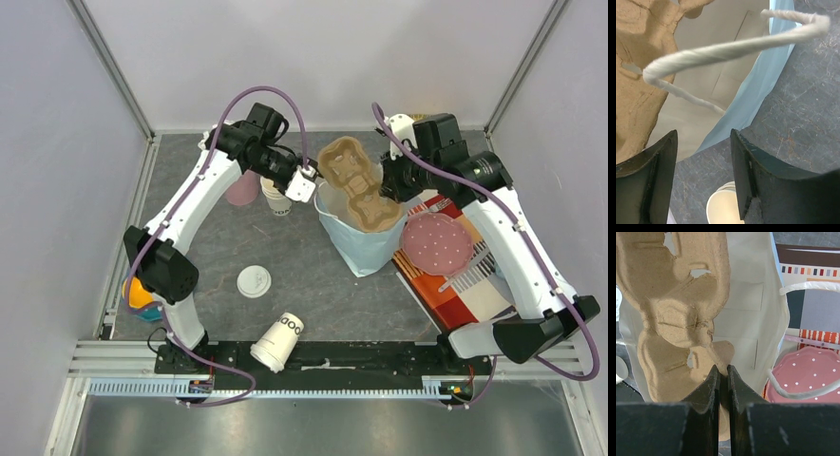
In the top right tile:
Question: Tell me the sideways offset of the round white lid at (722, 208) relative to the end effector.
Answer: Right 30 millimetres.

